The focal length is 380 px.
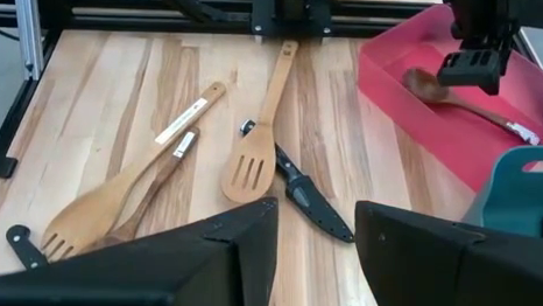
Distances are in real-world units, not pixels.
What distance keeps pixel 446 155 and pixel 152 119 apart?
0.387 m

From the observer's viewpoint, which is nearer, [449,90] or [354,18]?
[449,90]

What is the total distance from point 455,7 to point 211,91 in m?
0.323

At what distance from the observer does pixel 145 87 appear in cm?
54.2

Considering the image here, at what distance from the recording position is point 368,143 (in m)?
0.498

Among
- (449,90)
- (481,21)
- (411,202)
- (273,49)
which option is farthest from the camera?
(273,49)

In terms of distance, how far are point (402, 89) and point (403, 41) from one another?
0.424 ft

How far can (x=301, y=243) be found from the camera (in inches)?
16.50

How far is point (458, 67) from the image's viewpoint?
15.11 inches

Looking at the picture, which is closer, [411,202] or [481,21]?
[481,21]

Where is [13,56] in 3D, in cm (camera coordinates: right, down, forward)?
(-118.7, -44.3, 176.3)

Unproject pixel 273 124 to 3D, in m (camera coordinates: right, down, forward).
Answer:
(0.003, -0.039, 0.511)

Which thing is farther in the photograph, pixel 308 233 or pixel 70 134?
pixel 70 134

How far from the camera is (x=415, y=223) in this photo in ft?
0.249

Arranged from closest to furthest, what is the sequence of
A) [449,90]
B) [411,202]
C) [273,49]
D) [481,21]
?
1. [481,21]
2. [411,202]
3. [449,90]
4. [273,49]

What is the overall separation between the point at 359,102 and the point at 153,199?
307mm

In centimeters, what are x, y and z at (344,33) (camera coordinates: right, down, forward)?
(11.9, -19.5, 60.8)

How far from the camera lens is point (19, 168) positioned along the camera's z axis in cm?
46.4

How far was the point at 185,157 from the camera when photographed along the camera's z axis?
47.9cm

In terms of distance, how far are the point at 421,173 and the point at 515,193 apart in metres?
0.106

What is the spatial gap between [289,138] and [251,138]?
56 millimetres

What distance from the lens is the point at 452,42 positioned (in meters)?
0.583

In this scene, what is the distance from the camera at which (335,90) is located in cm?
54.8
